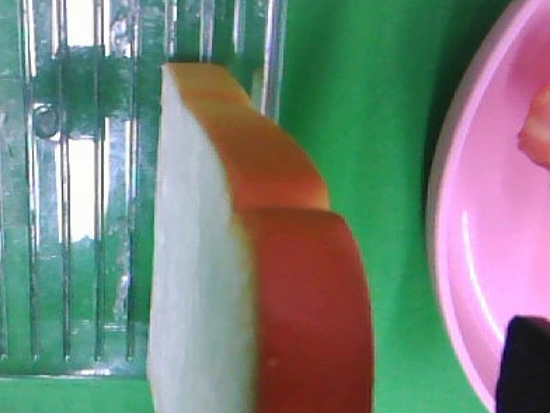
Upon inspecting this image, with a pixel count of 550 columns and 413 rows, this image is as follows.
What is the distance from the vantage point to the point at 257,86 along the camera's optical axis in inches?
8.62

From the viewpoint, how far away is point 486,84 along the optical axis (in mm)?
194

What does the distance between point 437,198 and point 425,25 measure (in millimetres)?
56

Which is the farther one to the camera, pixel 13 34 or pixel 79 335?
pixel 79 335

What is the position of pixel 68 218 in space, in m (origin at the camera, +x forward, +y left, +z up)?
(0.226, 0.069, -0.004)

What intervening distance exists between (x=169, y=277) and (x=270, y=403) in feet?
0.32

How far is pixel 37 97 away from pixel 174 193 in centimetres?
6.3

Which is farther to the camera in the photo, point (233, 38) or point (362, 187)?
point (362, 187)

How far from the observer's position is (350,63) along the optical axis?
8.72 inches

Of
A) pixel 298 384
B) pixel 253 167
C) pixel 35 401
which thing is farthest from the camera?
pixel 35 401

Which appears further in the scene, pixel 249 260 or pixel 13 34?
pixel 13 34

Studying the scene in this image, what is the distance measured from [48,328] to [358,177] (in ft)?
0.39

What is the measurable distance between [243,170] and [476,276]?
13.7 cm

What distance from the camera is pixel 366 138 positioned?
0.756 ft

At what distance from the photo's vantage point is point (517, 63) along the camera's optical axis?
0.712 ft

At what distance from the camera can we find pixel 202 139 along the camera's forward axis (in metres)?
0.15

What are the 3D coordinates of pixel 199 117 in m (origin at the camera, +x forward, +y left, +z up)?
(0.155, 0.017, 0.020)

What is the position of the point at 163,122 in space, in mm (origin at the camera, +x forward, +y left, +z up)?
(206, 34, 25)

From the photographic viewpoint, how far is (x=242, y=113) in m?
0.16

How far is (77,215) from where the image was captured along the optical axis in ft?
0.74

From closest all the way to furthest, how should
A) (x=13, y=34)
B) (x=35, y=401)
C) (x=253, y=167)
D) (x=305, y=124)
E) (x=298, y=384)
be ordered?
(x=298, y=384)
(x=253, y=167)
(x=13, y=34)
(x=305, y=124)
(x=35, y=401)

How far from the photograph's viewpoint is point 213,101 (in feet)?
0.55

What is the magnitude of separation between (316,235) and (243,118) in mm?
53
